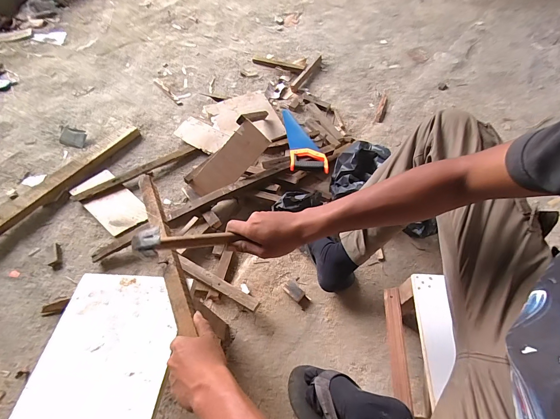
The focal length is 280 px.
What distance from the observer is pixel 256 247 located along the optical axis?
1.469 ft

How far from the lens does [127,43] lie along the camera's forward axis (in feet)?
4.960

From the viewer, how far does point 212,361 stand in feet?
1.267

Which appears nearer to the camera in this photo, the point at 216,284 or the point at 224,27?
the point at 216,284

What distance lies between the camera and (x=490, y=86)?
118.7 centimetres

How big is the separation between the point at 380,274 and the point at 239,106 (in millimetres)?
838

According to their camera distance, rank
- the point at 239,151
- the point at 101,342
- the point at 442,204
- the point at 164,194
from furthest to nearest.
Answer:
the point at 164,194 > the point at 239,151 > the point at 101,342 > the point at 442,204

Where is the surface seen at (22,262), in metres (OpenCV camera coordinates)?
(-0.754, 0.156, 0.879)

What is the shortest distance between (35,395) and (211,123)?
36.30 inches

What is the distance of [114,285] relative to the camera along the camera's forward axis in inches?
21.75

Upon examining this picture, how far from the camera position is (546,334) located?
0.918 feet

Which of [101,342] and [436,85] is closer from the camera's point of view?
[101,342]

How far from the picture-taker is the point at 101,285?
55.6 centimetres

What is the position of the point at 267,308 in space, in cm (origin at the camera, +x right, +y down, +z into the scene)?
(-3.1, 26.2, 75.9)

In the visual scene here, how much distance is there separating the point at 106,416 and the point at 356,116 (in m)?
1.134

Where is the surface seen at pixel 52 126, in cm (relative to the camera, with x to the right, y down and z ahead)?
(-92.3, -34.1, 120.3)

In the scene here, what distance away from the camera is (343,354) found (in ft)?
2.270

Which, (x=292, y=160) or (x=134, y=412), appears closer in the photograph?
(x=134, y=412)

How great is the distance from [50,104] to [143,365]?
4.368 feet

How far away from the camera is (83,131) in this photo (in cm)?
116.1

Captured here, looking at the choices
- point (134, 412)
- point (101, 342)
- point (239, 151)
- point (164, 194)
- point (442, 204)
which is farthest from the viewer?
point (164, 194)

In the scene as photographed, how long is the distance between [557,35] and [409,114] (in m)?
1.088

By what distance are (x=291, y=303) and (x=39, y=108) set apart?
4.471 ft
